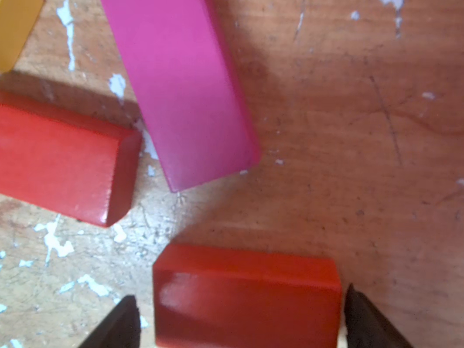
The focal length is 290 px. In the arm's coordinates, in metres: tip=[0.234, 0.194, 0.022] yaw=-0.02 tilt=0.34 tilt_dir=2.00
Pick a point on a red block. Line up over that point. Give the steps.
Red block: pixel (241, 305)
Where the gripper would land: (245, 311)
Offset right in the image ≈ 0.000 m
Offset up in the image ≈ 0.006 m
Image right, in the arm's axes = (cos(yaw), sin(yaw)) = (cos(-0.02), sin(-0.02)) = (1.000, -0.020)
Image up, in the arm's axes = (-sin(yaw), cos(yaw)) = (0.020, 1.000)
Move = offset right × image right + offset up × image up = 0.000 × (1.000, -0.020) + 0.006 × (0.020, 1.000) = (0.000, 0.006) m
Goal = tip + move = (0.234, 0.194) + (0.000, 0.006) = (0.234, 0.200) m
Distance to move = √(0.000² + 0.006²) = 0.006 m
Lined up already (within 0.02 m)? 0.006 < 0.02, so yes
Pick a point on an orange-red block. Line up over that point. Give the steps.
Orange-red block: pixel (55, 157)
Where the gripper would land: (245, 311)
Offset right in the image ≈ -0.058 m
Offset up in the image ≈ 0.047 m
Image right, in the arm's axes = (cos(yaw), sin(yaw)) = (cos(-0.02), sin(-0.02)) = (1.000, -0.020)
Image up, in the arm's axes = (-sin(yaw), cos(yaw)) = (0.020, 1.000)
Move = offset right × image right + offset up × image up = -0.058 × (1.000, -0.020) + 0.047 × (0.020, 1.000) = (-0.057, 0.048) m
Goal = tip + move = (0.234, 0.194) + (-0.057, 0.048) = (0.177, 0.242) m
Distance to move = √((-0.057)² + 0.048²) = 0.075 m
Lined up already (within 0.02 m)? 0.075 ≥ 0.02, so no
